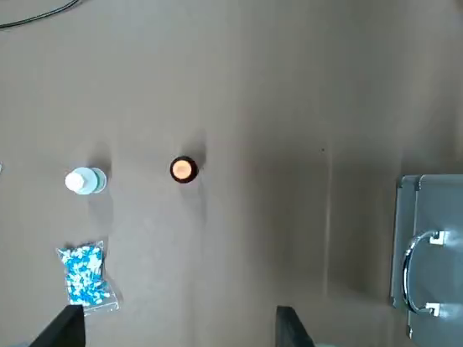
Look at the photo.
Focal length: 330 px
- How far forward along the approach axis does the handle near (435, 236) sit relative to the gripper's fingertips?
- Roughly 27.2 cm ahead of the tips.
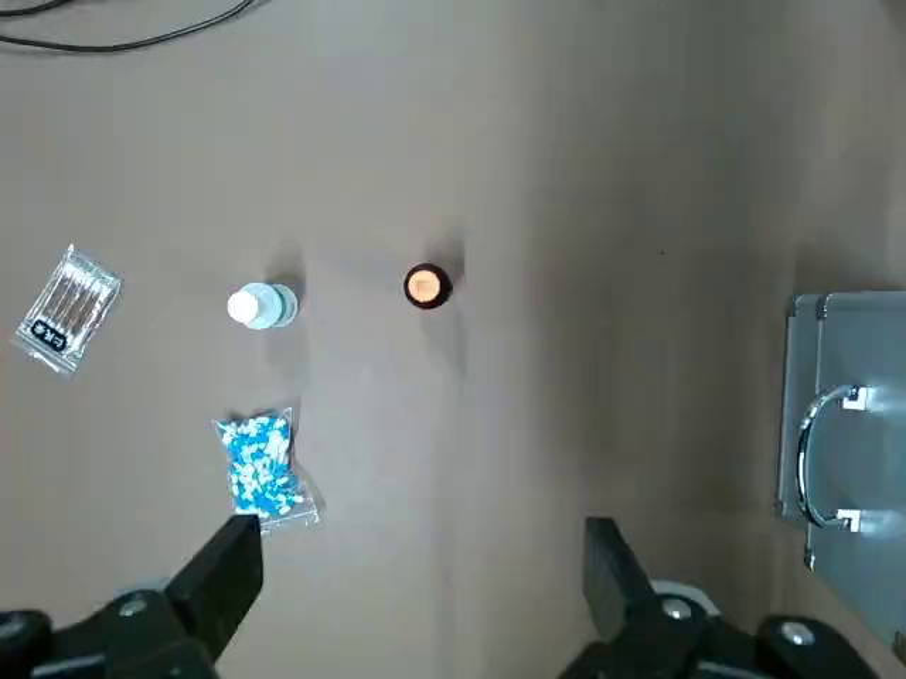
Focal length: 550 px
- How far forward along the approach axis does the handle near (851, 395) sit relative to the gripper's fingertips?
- Roughly 27.1 cm ahead of the tips.
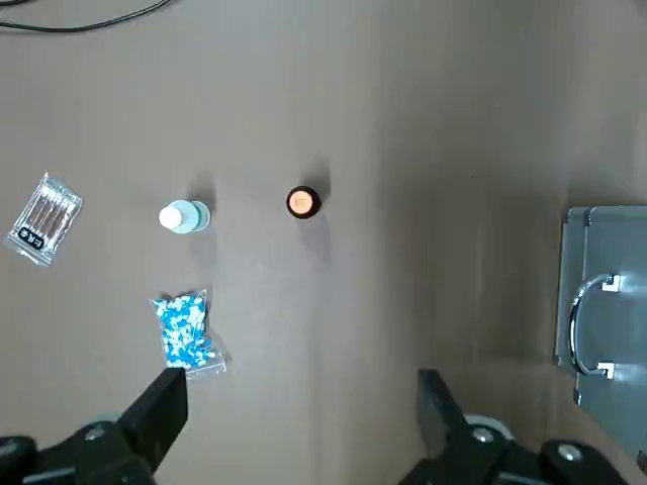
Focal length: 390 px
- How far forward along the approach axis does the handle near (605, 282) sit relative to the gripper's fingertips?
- Roughly 26.9 cm ahead of the tips.
